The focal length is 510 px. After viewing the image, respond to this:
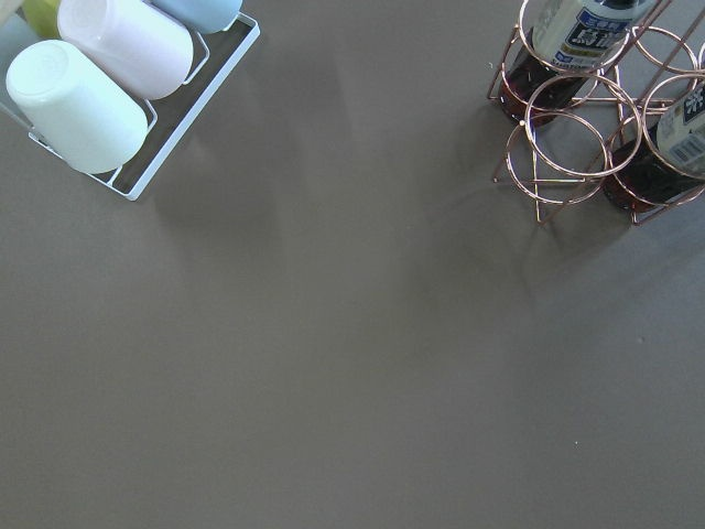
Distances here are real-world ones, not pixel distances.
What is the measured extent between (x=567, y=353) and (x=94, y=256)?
14.49 inches

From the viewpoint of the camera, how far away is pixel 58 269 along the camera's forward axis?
1.311 ft

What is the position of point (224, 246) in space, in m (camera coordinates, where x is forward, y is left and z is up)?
(0.399, 0.100, 0.016)

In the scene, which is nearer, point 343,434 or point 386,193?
point 343,434

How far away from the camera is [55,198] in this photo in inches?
16.31

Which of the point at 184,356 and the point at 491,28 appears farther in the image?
the point at 491,28

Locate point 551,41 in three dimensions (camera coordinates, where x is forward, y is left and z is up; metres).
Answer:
(0.328, -0.127, 0.145)

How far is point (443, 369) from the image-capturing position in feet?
1.232

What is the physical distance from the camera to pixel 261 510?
1.183 ft

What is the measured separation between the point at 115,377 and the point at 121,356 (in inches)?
0.62

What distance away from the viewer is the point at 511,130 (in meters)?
0.424

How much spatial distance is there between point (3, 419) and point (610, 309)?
0.461 metres

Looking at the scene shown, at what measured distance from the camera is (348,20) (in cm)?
45.3

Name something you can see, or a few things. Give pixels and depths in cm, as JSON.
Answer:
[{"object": "cup rack", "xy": [183, 117], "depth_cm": 42.8}]

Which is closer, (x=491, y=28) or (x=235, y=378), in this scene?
(x=235, y=378)

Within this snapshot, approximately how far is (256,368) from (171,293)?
0.088 metres

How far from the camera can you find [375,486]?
0.360 meters

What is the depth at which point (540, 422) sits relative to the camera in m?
0.366
